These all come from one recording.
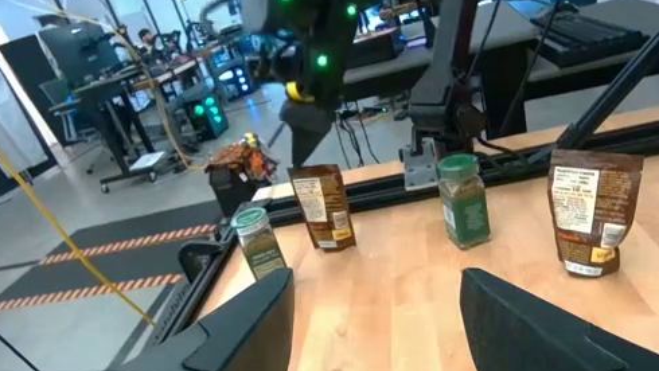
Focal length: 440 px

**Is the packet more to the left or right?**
right

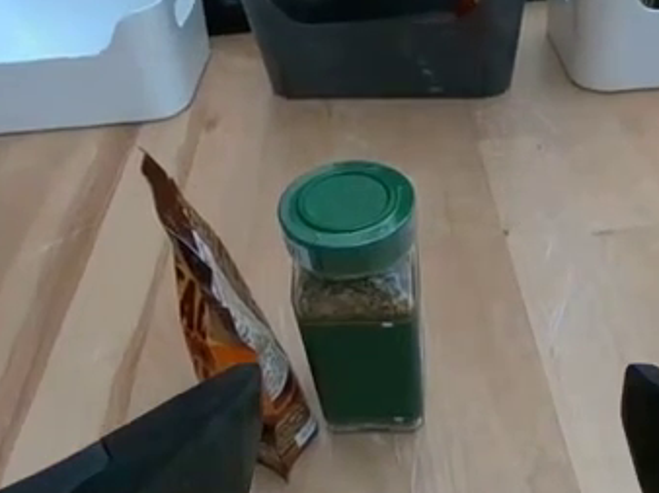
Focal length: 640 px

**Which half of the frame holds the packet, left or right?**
left

